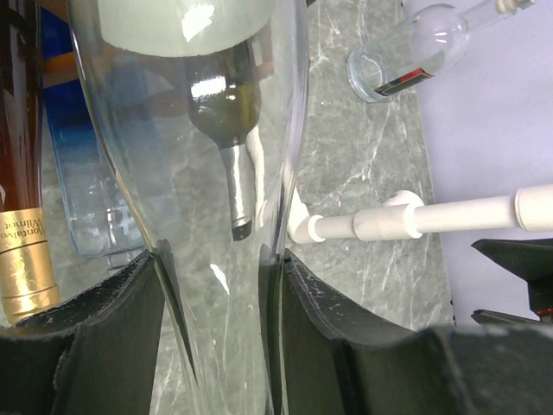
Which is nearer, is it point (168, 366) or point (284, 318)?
point (284, 318)

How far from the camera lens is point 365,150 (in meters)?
0.62

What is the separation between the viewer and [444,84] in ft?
2.50

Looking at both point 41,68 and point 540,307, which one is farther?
point 540,307

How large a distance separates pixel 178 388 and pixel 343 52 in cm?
54.9

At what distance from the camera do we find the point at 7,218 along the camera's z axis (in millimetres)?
183

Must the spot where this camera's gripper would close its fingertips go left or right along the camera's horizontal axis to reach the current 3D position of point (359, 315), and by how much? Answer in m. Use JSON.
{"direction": "right", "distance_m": 0.039}

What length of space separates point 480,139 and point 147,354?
754 millimetres

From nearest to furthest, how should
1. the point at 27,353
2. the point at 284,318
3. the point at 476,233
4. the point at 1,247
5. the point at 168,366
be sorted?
the point at 27,353 < the point at 284,318 < the point at 1,247 < the point at 168,366 < the point at 476,233

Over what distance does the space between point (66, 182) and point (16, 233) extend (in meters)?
0.16

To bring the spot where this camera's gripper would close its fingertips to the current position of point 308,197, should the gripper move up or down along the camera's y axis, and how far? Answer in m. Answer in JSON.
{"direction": "up", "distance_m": 0.032}

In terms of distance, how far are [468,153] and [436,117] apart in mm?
98

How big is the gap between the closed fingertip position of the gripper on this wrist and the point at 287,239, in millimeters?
346

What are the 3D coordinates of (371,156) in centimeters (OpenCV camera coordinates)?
(15.5, -8.4, 63.1)

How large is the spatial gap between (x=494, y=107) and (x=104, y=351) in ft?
2.56

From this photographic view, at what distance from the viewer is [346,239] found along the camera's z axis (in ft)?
1.85

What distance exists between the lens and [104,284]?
96mm

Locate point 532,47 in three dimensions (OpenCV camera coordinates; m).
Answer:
(0.416, -0.260, 0.650)

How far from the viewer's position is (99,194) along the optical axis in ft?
1.15

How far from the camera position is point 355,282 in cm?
56.2

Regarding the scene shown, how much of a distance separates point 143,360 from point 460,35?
22.28 inches

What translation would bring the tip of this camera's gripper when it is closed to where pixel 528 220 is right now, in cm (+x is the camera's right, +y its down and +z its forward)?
(20.2, -0.9, 13.9)

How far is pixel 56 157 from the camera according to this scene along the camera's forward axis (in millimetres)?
301

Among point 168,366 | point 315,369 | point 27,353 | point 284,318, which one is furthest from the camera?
point 168,366

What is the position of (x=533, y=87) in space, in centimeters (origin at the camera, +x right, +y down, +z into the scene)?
(42.0, -19.6, 65.3)

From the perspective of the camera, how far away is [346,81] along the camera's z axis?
2.026ft

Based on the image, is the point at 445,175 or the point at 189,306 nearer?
the point at 189,306
